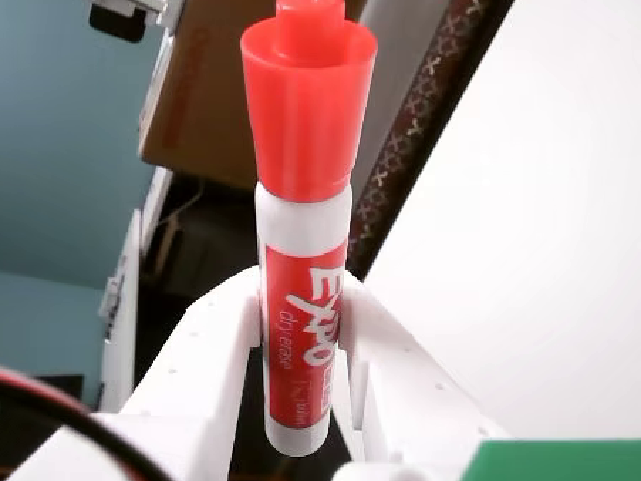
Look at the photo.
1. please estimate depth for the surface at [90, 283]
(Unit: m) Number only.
3.06
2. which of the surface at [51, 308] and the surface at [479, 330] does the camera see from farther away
surface at [51, 308]
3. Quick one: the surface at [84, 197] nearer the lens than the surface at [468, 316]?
Nope
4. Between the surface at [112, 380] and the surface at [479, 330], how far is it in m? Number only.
1.98
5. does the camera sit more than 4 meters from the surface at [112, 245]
Nope
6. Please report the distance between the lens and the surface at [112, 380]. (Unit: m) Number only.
1.98
